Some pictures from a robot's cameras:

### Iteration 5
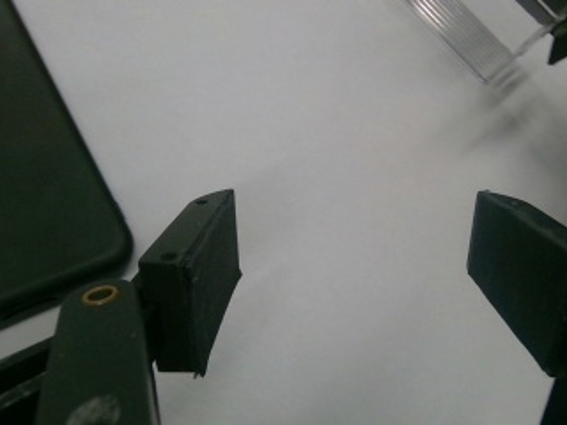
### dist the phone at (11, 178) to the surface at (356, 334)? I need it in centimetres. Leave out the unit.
15.2

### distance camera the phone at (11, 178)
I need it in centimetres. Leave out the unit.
14.5

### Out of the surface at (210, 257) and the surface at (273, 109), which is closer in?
surface at (210, 257)


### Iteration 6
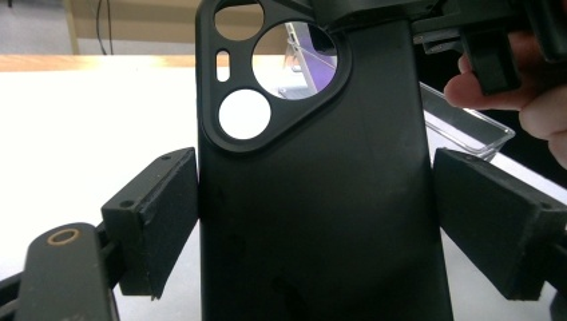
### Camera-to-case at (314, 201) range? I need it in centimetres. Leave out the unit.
8.1


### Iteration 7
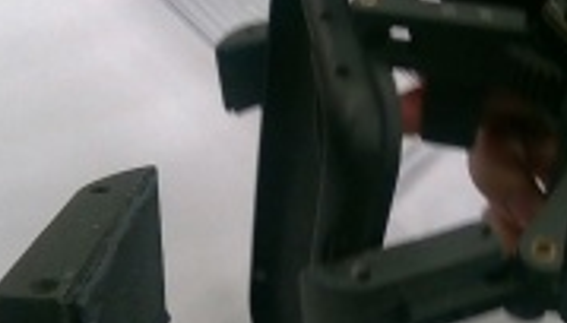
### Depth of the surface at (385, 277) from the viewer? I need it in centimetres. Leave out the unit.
13.1


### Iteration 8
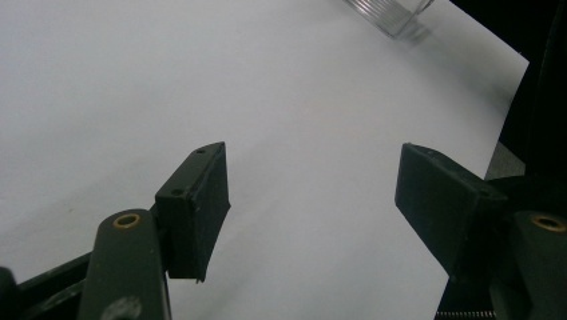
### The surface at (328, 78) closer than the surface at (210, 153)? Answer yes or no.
no

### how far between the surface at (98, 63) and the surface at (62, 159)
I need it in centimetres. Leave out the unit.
7.3

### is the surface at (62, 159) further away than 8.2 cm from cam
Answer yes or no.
yes

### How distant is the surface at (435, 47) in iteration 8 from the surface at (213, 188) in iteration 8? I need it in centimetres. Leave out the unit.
38.8

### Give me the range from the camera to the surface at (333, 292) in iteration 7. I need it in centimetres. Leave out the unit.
13.0

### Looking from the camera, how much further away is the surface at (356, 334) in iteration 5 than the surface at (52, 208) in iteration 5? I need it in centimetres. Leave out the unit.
3.3

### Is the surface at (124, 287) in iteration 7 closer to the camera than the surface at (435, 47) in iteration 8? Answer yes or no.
yes

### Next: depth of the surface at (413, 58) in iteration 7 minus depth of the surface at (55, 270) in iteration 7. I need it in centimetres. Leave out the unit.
12.1

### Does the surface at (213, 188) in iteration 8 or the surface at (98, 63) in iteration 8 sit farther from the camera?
surface at (98, 63) in iteration 8

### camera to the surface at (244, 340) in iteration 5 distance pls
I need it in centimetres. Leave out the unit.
15.9

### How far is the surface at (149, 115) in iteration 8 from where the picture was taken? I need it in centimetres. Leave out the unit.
18.2

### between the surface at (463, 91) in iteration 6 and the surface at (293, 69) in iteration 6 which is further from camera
surface at (293, 69) in iteration 6

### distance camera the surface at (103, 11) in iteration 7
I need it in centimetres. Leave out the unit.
36.9

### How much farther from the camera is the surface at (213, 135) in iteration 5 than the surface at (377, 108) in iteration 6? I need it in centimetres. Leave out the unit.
11.2

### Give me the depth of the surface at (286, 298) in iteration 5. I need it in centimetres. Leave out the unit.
17.4

